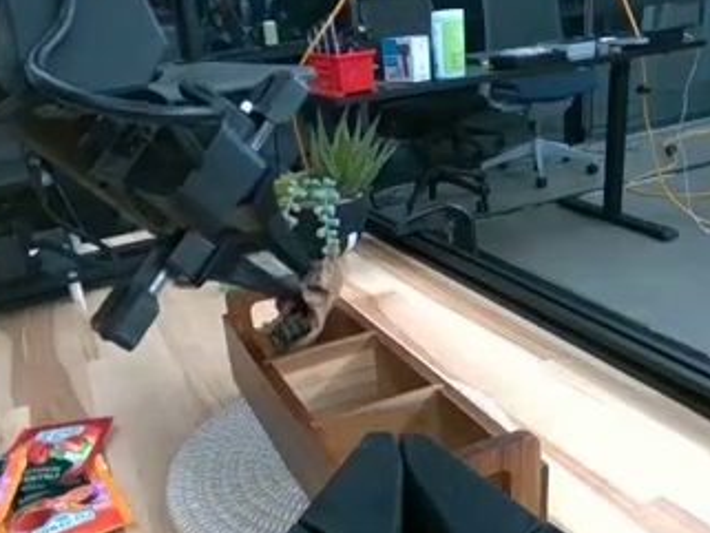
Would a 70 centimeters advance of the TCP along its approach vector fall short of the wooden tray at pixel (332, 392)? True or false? false
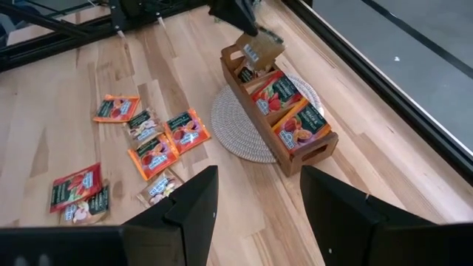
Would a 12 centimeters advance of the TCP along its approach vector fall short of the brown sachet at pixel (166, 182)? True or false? true
